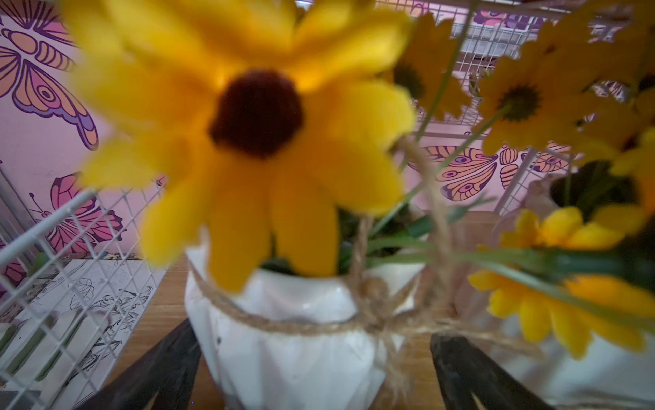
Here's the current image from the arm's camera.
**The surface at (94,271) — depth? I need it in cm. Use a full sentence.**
Relative to the camera, the surface at (94,271) sits at a depth of 41.9 cm.

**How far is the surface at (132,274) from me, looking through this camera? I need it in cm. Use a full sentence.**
The distance between the lens and the surface at (132,274) is 41.3 cm.

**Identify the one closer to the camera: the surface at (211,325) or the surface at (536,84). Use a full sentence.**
The surface at (211,325) and the surface at (536,84) differ in depth, and the closer of them is the surface at (211,325).

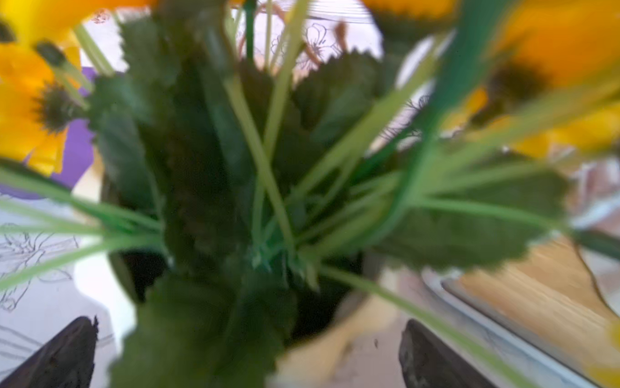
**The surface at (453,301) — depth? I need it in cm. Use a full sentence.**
Relative to the camera, the surface at (453,301) sits at a depth of 15.6 cm.

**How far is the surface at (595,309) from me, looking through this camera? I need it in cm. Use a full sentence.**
The distance between the lens and the surface at (595,309) is 16.1 cm.

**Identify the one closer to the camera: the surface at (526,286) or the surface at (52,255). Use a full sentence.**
The surface at (526,286) and the surface at (52,255) differ in depth, and the closer of them is the surface at (52,255).

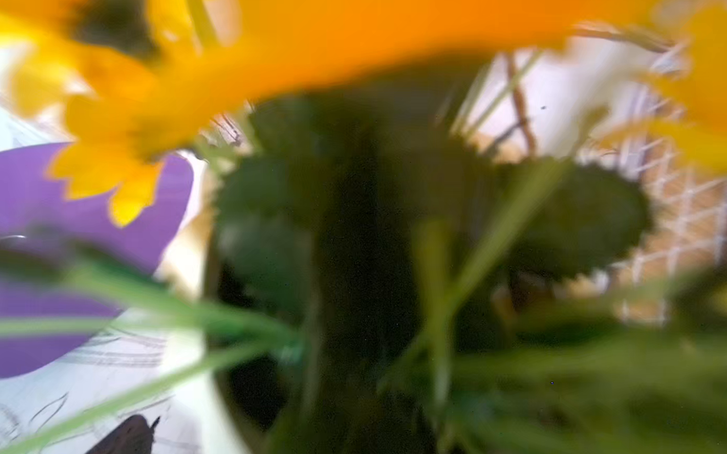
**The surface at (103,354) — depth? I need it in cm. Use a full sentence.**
Relative to the camera, the surface at (103,354) sits at a depth of 11.7 cm.

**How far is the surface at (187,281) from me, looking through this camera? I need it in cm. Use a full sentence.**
The distance between the lens and the surface at (187,281) is 6.5 cm.

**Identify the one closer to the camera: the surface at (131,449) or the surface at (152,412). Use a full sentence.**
The surface at (131,449) and the surface at (152,412) differ in depth, and the closer of them is the surface at (131,449).

